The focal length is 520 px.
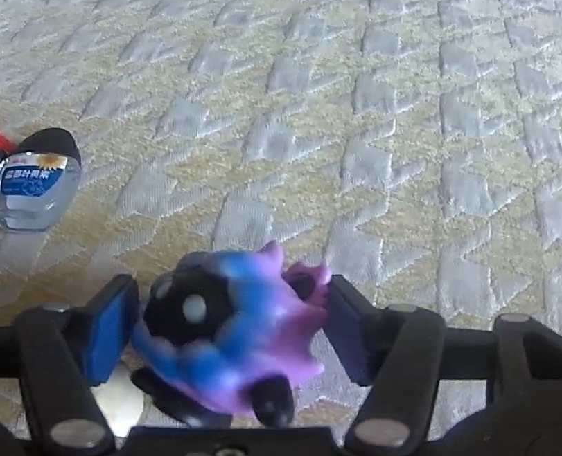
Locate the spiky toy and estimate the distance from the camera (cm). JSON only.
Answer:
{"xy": [226, 340], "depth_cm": 11.2}

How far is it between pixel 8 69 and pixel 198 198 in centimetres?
15.7

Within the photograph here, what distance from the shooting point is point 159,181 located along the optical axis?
211 millimetres

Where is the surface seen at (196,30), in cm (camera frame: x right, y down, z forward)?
(-4.7, -11.1, 27.4)

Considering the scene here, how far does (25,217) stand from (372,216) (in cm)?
13.7

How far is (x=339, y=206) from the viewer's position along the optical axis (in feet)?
0.66

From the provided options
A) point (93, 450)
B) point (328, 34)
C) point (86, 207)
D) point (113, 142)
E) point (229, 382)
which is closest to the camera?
point (93, 450)

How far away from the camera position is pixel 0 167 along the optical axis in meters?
0.20

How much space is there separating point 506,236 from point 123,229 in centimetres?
15.2

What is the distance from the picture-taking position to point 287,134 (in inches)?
8.87

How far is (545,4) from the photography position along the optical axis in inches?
11.43

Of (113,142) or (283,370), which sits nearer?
(283,370)

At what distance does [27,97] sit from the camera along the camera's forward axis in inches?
9.66

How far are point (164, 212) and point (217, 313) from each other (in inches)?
3.82

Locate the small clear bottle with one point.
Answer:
(34, 194)

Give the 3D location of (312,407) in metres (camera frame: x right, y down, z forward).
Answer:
(0.011, 0.057, 0.157)

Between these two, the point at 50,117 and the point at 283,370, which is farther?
the point at 50,117

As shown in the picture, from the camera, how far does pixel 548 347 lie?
0.08 metres

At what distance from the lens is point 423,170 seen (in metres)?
0.21
